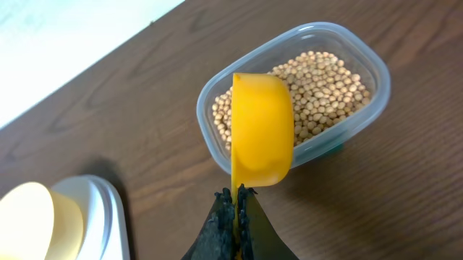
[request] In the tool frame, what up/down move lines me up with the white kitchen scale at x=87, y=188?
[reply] 118 mm down
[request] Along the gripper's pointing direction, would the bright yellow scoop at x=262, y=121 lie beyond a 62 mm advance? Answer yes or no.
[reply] no
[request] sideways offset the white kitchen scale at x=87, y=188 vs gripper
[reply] 177 mm left
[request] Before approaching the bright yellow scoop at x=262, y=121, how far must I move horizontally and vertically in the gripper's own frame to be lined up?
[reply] 15 mm right / 29 mm up
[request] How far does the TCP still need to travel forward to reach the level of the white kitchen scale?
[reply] 160 mm
